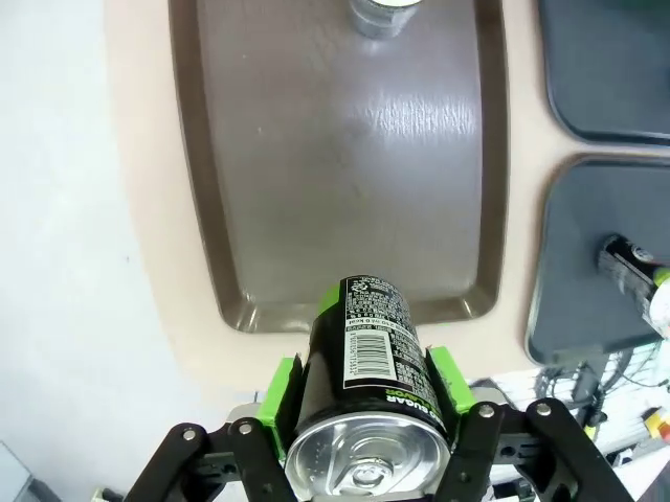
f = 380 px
The camera is separated from the can at pixel (369, 335) by 12.9 cm.
In this photo, of the spot at pixel (384, 418) and the spot at pixel (408, 233), the more distant one is the spot at pixel (408, 233).
The can at pixel (369, 335) and the brown tray at pixel (345, 157) are 23.6 cm apart.
With the spot at pixel (384, 407) set to zero depth, the spot at pixel (449, 198) sits at 25.1 cm.
